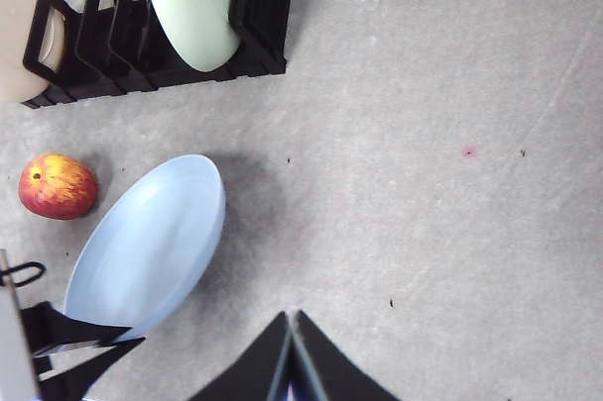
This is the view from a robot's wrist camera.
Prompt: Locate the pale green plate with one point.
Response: (197, 29)

